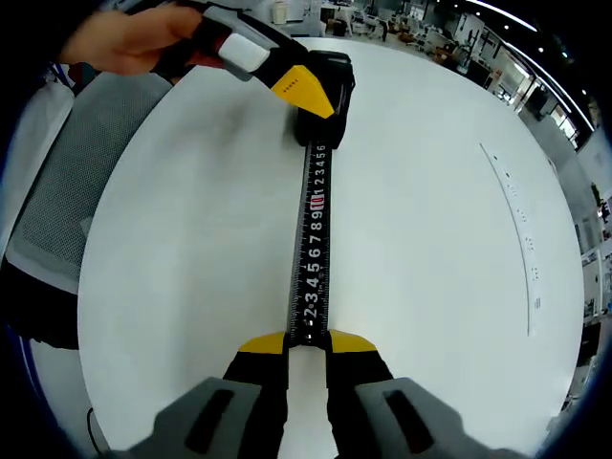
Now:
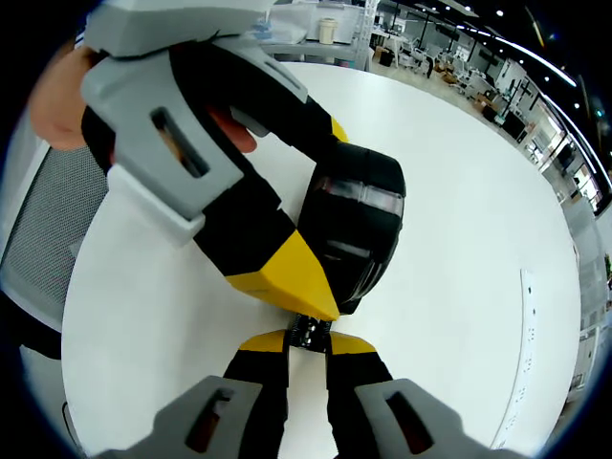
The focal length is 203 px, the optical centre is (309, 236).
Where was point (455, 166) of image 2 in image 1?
[403, 83]
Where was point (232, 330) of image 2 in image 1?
[262, 174]
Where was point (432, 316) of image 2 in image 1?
[408, 154]
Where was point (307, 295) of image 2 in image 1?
[315, 85]
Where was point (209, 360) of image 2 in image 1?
[245, 201]
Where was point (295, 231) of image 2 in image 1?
[304, 65]
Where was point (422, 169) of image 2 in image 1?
[375, 85]
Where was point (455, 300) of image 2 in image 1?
[423, 148]
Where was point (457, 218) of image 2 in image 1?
[409, 108]
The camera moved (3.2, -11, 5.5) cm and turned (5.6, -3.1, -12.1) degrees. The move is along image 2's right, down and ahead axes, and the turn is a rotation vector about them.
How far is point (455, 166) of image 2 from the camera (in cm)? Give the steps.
Match in image 1: (403, 83)
Lens distortion: too large to triangulate
Estimated depth ≈ 21.8 cm
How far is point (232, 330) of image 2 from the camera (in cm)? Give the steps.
Match in image 1: (262, 174)
Lens distortion: too large to triangulate
Estimated depth ≈ 12.2 cm
